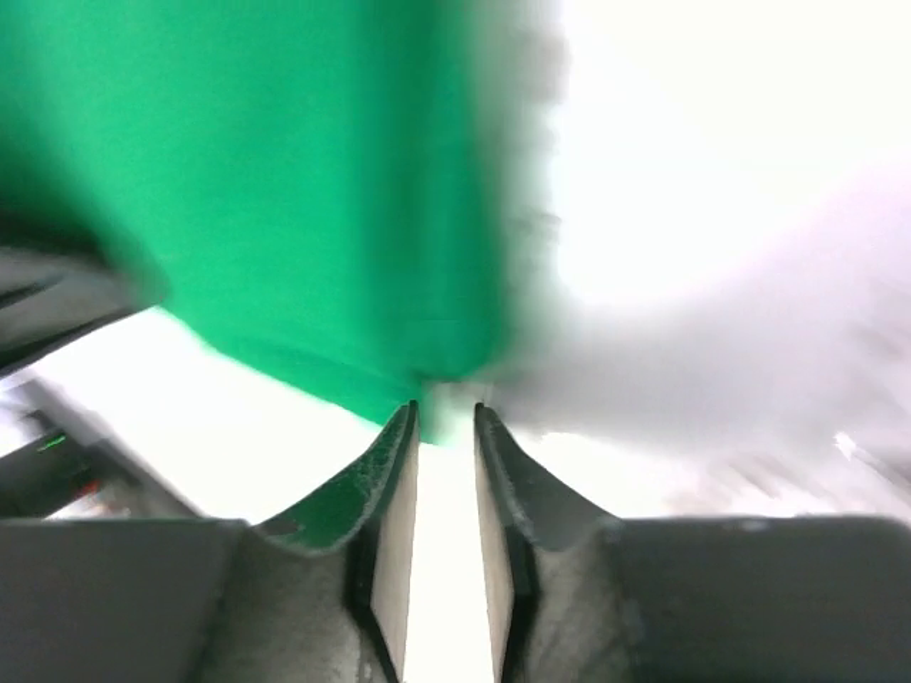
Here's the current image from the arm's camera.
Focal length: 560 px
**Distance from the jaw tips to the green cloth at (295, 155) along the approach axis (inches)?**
1.9 in.

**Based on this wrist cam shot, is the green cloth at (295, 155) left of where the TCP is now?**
Yes.

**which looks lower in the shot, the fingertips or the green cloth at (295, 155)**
The fingertips.

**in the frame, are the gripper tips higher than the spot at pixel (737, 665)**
Yes.

